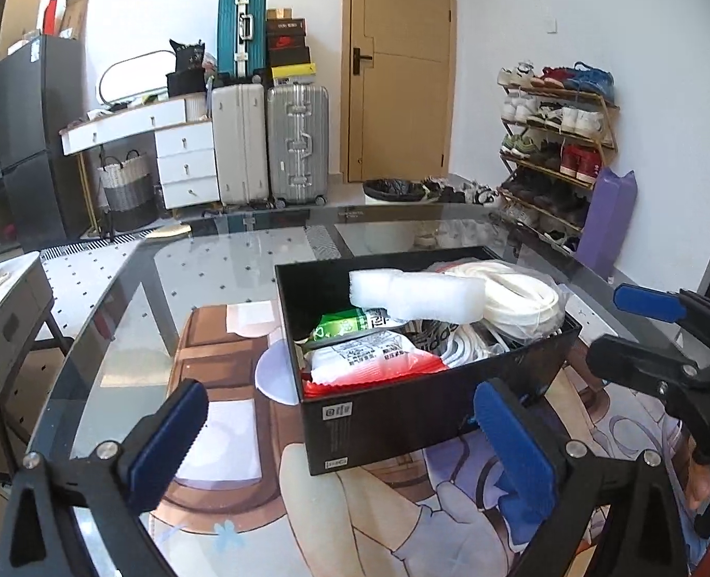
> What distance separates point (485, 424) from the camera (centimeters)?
9.9 cm
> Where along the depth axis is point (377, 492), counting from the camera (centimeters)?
15.1 cm
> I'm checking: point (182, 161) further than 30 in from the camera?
yes
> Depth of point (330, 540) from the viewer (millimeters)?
125 mm
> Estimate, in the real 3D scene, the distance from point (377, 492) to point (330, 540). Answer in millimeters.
39 mm
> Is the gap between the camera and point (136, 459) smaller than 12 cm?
yes
